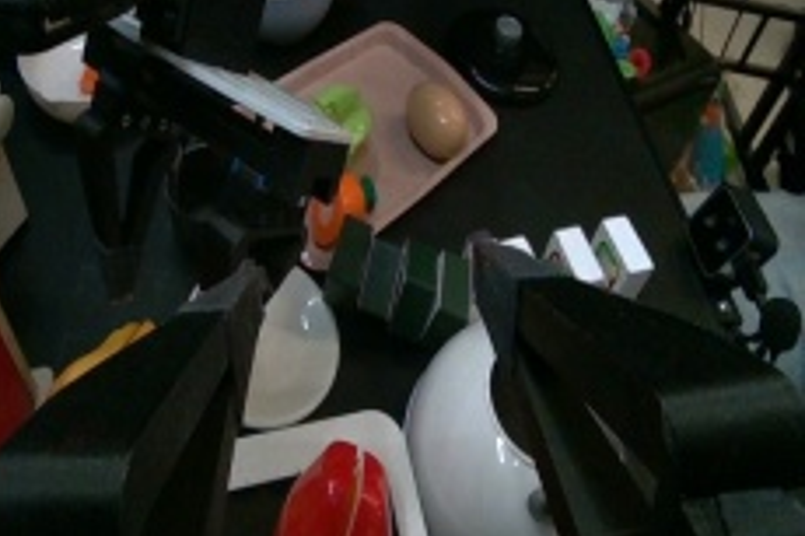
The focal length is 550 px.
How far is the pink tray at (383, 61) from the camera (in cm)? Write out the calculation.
True size ≈ 12.7 cm
Opposite edges: (350, 39), (440, 181)
Size in the image = sqrt((440 - 350)^2 + (181 - 39)^2) = 168 px
Distance = focal length * true size / size in the image = 550 * 12.7 / 168 = 41.6 cm
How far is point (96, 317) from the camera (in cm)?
31.7
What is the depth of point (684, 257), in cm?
38.5
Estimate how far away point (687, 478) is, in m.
0.07
